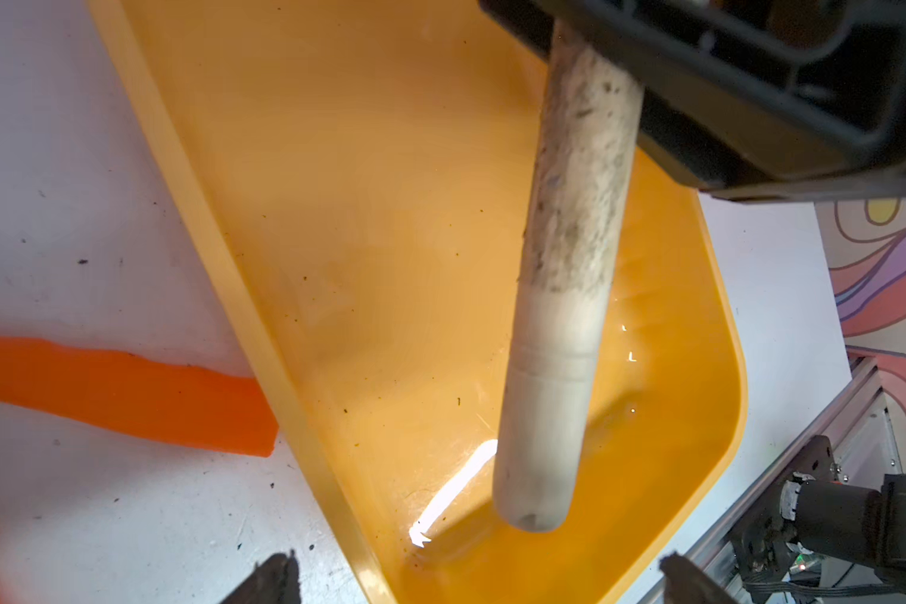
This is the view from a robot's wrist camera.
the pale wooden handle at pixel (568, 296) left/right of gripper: Right
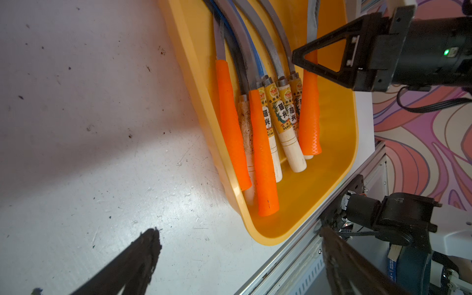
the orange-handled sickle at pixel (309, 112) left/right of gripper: Right
